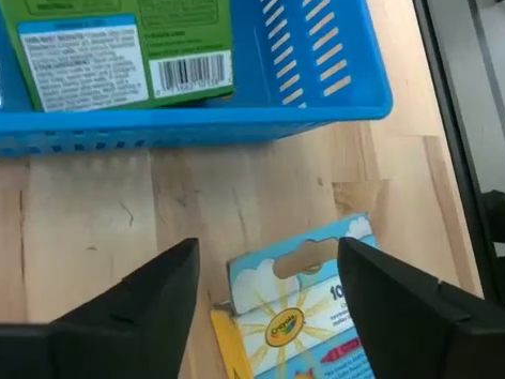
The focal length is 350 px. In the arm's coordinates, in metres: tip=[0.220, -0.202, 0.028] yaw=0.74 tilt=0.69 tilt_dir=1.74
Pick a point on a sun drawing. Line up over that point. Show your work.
Sun drawing: at (306, 314)
Going straight down, the gripper lands at: (250, 252)
Error right in the picture ≈ 0.019 m
Error up in the picture ≈ -0.022 m
Picture right, in the arm's axes = (cos(yaw), sin(yaw)) = (cos(0.74), sin(0.74)) = (0.738, 0.674)
Picture up, in the arm's axes = (-sin(yaw), cos(yaw)) = (-0.674, 0.738)
Move = error right × picture right + error up × picture up = 0.019 × (0.738, 0.674) + (-0.022) × (-0.674, 0.738) = (0.029, -0.003) m
Target = tip + move = (0.220, -0.202) + (0.029, -0.003) = (0.249, -0.205) m
Length of the move = √(0.029² + (-0.003)²) = 0.029 m
Lined up to begin with (within 0.02 m)? 0.029 ≥ 0.02, so no
